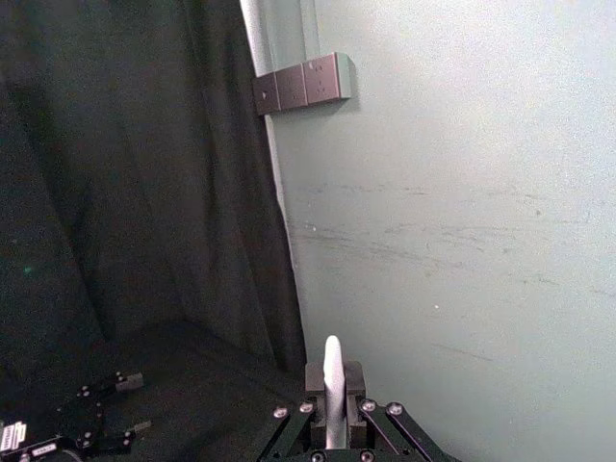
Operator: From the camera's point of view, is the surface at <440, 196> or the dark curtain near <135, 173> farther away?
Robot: the dark curtain near <135, 173>
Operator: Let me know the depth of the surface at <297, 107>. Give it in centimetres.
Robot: 85.1 cm
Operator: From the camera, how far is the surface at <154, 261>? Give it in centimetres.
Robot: 93.9 cm
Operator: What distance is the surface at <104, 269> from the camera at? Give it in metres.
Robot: 0.879 m
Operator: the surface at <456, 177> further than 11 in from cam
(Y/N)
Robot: Y
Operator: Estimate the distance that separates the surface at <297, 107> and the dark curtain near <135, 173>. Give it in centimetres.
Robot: 40.5 cm
